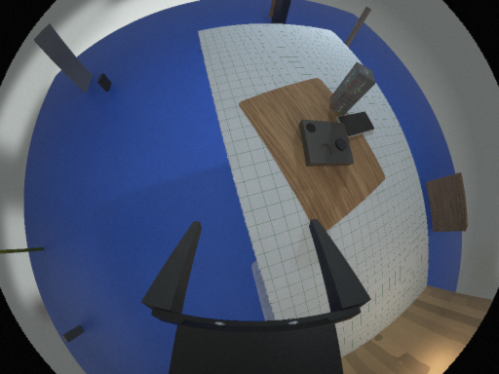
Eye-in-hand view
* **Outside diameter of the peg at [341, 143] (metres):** 0.03
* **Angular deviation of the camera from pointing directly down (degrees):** 10
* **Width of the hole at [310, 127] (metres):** 0.03
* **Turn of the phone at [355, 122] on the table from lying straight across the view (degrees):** 21
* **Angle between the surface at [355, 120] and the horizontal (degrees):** 0
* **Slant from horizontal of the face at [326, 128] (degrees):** 0
